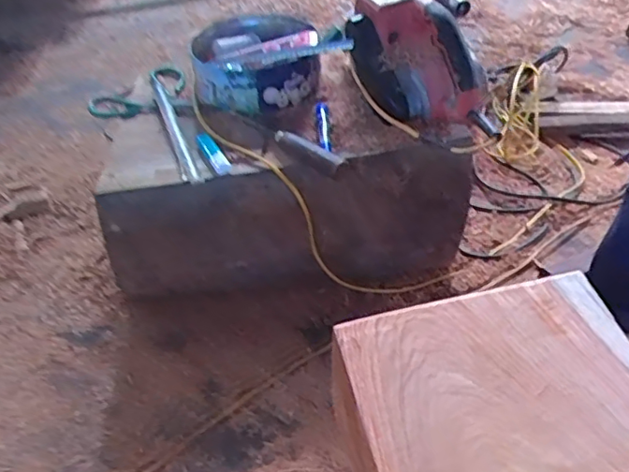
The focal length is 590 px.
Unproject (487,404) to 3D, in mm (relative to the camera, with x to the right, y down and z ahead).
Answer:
(144, 140, 491)

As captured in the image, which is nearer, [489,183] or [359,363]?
[359,363]

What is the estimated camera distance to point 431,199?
36.65 inches

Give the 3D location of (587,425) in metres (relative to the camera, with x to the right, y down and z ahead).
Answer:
(0.224, 0.156, 0.482)

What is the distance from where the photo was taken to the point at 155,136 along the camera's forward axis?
934 millimetres

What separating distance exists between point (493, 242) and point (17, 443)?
2.755 ft

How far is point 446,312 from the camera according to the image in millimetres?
548

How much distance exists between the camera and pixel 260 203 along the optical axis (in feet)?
2.90

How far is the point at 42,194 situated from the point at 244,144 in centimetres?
52.5

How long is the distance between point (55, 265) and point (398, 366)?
78.0cm

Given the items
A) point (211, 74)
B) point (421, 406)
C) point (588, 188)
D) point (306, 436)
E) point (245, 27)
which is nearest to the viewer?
point (421, 406)

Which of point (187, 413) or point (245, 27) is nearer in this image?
point (187, 413)

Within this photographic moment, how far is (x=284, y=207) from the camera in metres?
0.89

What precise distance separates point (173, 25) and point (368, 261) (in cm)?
119.3

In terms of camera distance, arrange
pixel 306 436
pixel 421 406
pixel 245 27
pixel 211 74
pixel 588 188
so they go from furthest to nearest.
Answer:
pixel 588 188, pixel 245 27, pixel 211 74, pixel 306 436, pixel 421 406

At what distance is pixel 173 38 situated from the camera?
1.74 m

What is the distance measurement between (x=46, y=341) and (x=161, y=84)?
47.5 centimetres

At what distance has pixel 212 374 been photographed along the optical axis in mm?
900

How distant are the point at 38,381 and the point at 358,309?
50.9 cm

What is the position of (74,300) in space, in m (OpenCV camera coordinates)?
(-0.410, 0.110, 1.004)

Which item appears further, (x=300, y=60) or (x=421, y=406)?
(x=300, y=60)

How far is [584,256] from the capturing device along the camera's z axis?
3.460ft

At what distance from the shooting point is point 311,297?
3.252ft
